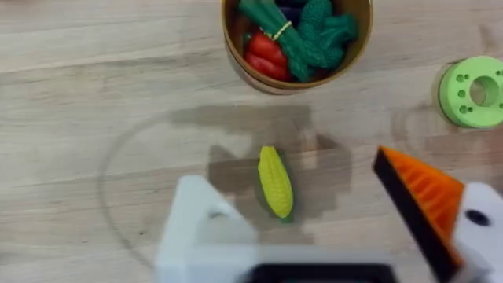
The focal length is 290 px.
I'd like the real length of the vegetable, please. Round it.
around 4 in
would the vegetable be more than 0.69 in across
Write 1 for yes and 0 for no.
1
